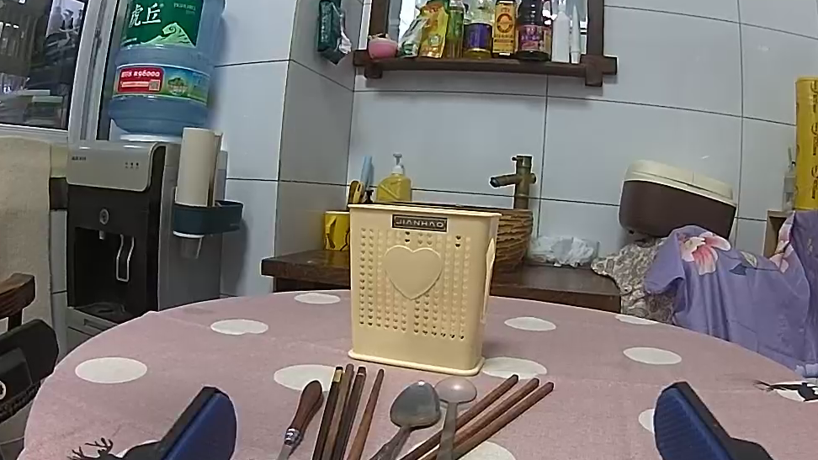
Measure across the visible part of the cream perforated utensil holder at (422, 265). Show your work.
Real span ≈ 13.5 cm
Edge pixels: (351, 280), (488, 295)
Span in pixels = √((488 - 351)² + (295 - 280)²) = 138 px
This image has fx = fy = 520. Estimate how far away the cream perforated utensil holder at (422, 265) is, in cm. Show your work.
Depth = focal length · real span / span in pixels = 520 · 13.5 / 138 = 50.9 cm
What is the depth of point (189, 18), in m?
1.019
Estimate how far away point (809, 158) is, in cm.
107.7
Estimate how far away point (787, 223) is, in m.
1.104
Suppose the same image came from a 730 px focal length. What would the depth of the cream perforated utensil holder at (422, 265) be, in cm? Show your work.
Depth = focal length · real span / span in pixels = 730 · 13.5 / 138 = 71.4 cm
